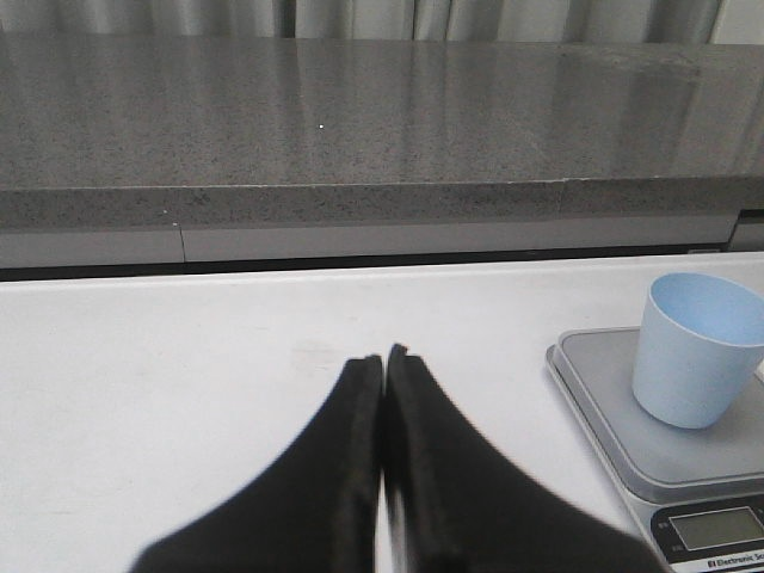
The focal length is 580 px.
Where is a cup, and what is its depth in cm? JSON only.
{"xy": [718, 343], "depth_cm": 33.6}
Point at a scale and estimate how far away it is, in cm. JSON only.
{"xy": [690, 484], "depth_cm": 35.5}
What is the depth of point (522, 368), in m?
0.484
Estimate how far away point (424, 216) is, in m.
0.571
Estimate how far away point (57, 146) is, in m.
0.591
